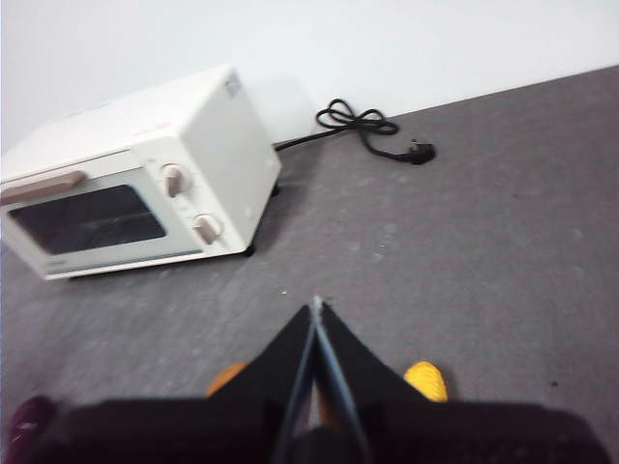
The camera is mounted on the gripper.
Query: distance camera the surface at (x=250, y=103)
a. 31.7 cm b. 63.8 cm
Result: b
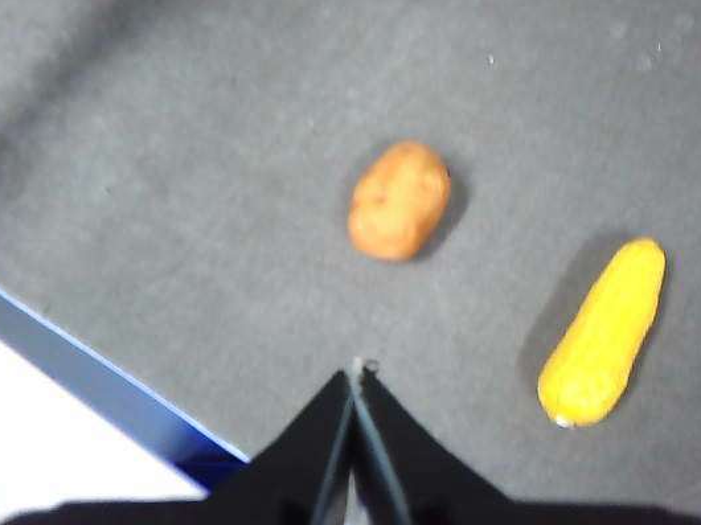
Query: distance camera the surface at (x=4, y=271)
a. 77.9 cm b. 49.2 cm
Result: b
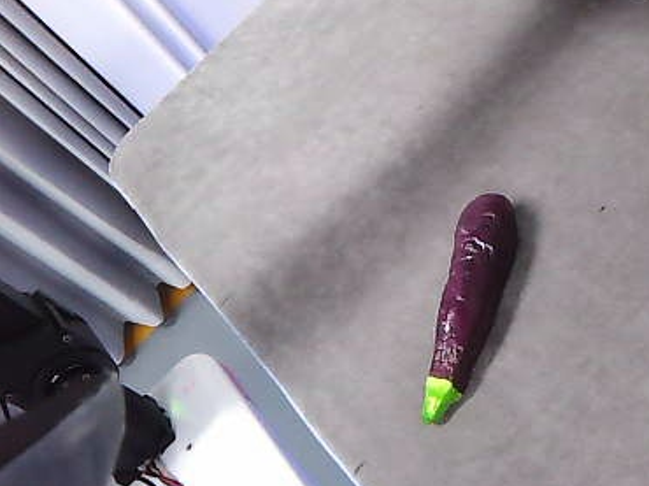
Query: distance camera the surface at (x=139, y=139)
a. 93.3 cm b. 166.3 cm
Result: a
